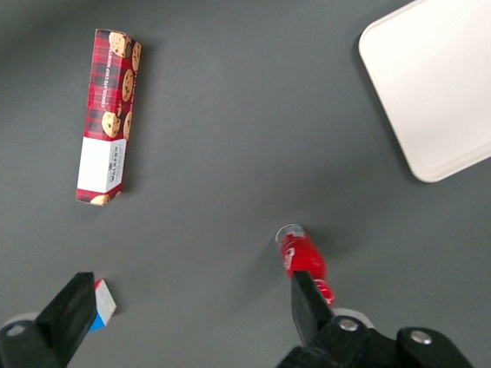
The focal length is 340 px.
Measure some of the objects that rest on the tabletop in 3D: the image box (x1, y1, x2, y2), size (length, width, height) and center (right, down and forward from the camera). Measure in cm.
red cookie box: [76, 30, 142, 206]; [23.0, 4.8, 8.5]; [-19.2, -9.3, 47.0] cm

